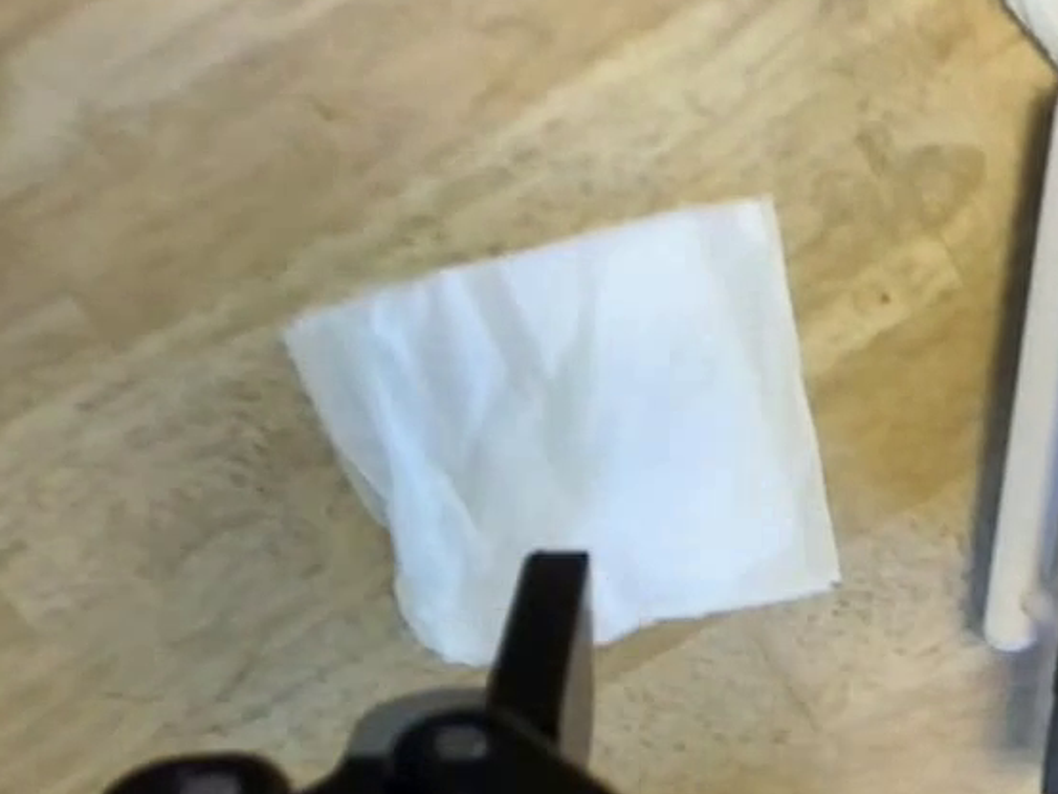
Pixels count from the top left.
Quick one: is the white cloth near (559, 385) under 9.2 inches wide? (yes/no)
Yes.
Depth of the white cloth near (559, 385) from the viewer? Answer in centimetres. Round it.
47 centimetres.
